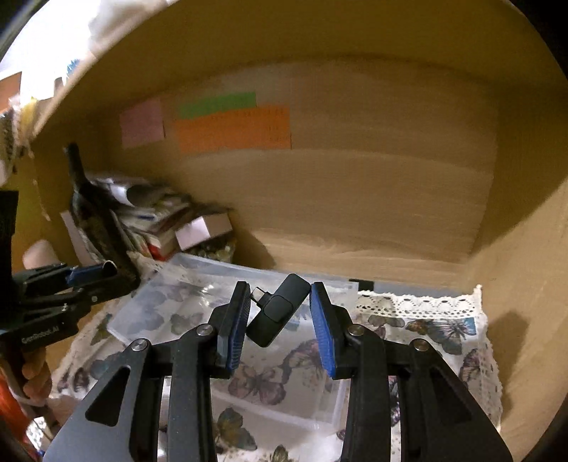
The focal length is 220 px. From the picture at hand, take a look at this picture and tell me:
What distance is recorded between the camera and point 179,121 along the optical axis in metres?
0.317

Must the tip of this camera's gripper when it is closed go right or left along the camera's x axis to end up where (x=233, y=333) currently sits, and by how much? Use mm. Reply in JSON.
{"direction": "left", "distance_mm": 19}

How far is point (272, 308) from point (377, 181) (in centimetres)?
24.8

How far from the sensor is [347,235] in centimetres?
33.7

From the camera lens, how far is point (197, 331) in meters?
0.075

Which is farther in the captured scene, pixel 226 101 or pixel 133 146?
pixel 133 146

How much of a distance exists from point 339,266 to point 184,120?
1.210 ft

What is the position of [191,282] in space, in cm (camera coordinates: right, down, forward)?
(-14.4, 7.6, 33.7)

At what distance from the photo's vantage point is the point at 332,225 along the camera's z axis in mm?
337

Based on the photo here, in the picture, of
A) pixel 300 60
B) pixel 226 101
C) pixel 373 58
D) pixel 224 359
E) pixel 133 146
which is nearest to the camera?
pixel 224 359

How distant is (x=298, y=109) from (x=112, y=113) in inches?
16.75

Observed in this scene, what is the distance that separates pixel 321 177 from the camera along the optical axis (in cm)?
30.3

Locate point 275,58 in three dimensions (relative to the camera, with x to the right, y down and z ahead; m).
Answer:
(-0.004, -0.228, 0.214)

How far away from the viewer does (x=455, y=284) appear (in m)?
0.302

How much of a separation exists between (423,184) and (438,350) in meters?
0.229

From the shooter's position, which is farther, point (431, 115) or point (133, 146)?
point (133, 146)

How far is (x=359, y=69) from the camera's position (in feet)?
0.669

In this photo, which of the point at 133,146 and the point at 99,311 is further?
the point at 133,146

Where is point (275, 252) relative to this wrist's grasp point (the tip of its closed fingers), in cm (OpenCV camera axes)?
(-0.7, -0.8, 26.8)

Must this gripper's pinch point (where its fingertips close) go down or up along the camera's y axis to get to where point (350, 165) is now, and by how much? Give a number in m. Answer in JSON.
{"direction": "up", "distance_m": 0.134}

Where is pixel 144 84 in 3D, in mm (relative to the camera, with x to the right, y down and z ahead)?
(-198, -225, 220)

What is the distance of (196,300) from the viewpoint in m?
0.321

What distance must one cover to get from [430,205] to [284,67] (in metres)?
0.283

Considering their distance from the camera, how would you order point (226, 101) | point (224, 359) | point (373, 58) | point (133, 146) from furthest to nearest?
point (133, 146)
point (226, 101)
point (373, 58)
point (224, 359)

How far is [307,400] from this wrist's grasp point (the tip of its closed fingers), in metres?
0.152

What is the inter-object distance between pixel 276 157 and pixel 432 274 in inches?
12.97

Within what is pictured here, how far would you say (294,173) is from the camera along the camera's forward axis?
313 mm
